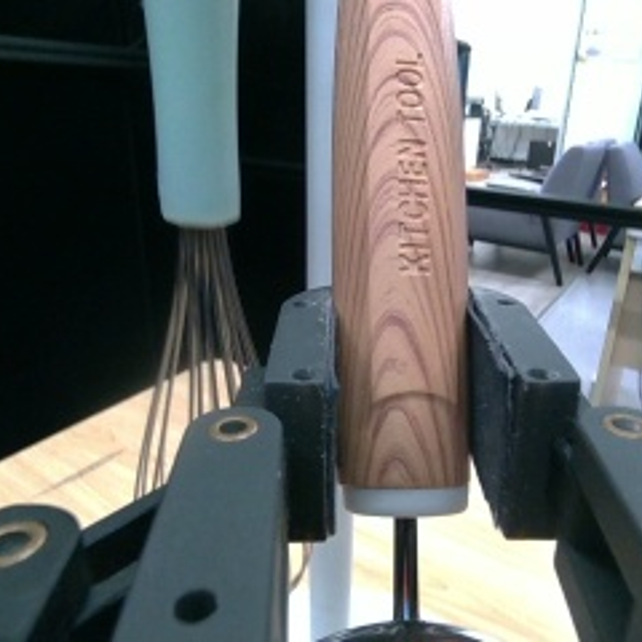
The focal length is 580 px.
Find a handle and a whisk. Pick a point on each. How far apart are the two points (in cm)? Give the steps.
Handle: at (399, 242), depth ~ 9.6 cm
Whisk: at (196, 175), depth ~ 15.4 cm
Offset in the image plane ~ 5.6 cm
Depth offset = 15.4 - 9.6 = 5.8 cm
Distance = sqrt(offset in the image plane**2 + depth offset**2) = sqrt(5.6**2 + 5.8**2) = 8.1 cm
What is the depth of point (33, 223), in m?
1.167
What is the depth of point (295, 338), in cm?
8.7
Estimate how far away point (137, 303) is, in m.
1.429
